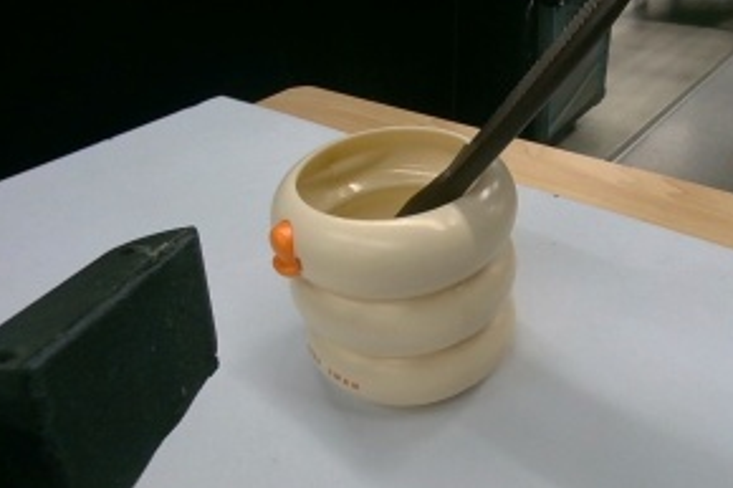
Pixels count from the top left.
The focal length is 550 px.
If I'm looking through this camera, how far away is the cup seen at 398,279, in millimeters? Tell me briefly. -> The distance between the lens and the cup seen at 398,279 is 200 millimeters.
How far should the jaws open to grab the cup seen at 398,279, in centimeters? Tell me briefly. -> From the image, the width of the cup seen at 398,279 is estimated at 9.8 centimeters.
